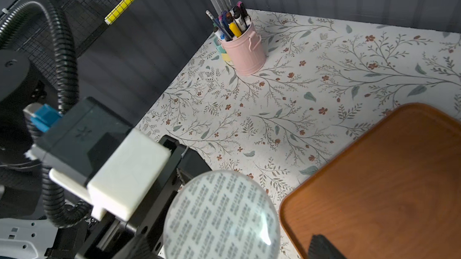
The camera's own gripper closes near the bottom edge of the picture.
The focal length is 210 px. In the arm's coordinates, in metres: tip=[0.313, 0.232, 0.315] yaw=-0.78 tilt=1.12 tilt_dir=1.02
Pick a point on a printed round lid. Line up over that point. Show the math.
Printed round lid: at (221, 237)
Going straight down, the gripper lands at: (232, 247)
Error right in the image ≈ -0.004 m
Error up in the image ≈ 0.004 m
Image right, in the arm's axes = (cos(yaw), sin(yaw)) = (cos(-0.78), sin(-0.78)) = (0.711, -0.703)
Image up, in the arm's axes = (-sin(yaw), cos(yaw)) = (0.703, 0.711)
Move = error right * image right + error up * image up = -0.004 * (0.711, -0.703) + 0.004 * (0.703, 0.711) = (0.000, 0.006) m
New position = tip + move = (0.313, 0.232) + (0.000, 0.006) = (0.313, 0.238) m
Length of the move = sqrt(0.000^2 + 0.006^2) = 0.006 m
Already lined up (within 0.02 m)? 0.006 < 0.02, so yes
